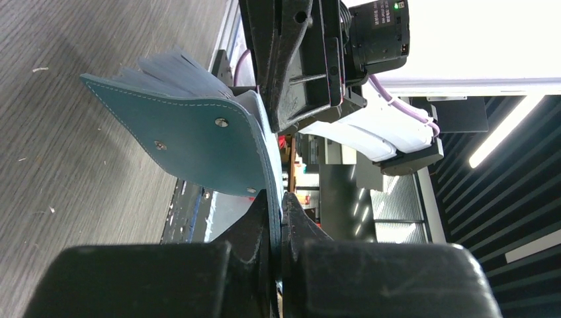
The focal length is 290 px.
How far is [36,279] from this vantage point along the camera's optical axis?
0.491 feet

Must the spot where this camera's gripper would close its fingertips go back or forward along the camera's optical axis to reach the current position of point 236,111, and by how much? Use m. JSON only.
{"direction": "back", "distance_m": 0.033}

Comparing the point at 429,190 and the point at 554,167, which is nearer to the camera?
the point at 554,167

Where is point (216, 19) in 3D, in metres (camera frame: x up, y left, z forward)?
(0.225, 0.102, 0.452)

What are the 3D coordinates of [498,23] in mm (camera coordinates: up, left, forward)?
(318, -505, 655)

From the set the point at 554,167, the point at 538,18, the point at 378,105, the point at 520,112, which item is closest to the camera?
the point at 378,105

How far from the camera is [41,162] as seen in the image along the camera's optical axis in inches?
5.97

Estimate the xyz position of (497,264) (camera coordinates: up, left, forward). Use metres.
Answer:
(-1.059, -2.215, 2.887)

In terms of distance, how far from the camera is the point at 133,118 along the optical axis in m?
0.144

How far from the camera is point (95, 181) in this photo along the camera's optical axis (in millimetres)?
191

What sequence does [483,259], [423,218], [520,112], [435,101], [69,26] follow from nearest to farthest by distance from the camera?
[69,26] < [435,101] < [520,112] < [483,259] < [423,218]

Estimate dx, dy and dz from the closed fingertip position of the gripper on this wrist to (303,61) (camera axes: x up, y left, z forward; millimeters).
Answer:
(90, -19, 57)

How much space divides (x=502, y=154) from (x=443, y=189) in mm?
1220

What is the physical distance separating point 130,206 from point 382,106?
1.051 feet

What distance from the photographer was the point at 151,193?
0.263 metres

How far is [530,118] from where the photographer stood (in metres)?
2.497

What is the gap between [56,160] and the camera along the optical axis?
161 mm

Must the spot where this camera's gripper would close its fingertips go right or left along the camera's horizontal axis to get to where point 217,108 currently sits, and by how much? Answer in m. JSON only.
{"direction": "left", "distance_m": 0.023}

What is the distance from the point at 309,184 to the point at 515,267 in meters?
2.395

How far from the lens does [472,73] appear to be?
743 mm

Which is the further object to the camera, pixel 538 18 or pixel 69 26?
pixel 538 18

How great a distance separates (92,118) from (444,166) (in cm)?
453.2

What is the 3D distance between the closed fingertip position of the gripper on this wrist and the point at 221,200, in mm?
328

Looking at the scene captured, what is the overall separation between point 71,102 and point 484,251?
3911 millimetres

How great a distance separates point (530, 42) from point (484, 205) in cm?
303.4

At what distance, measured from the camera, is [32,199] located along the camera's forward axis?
5.79 inches

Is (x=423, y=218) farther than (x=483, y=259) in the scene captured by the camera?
Yes
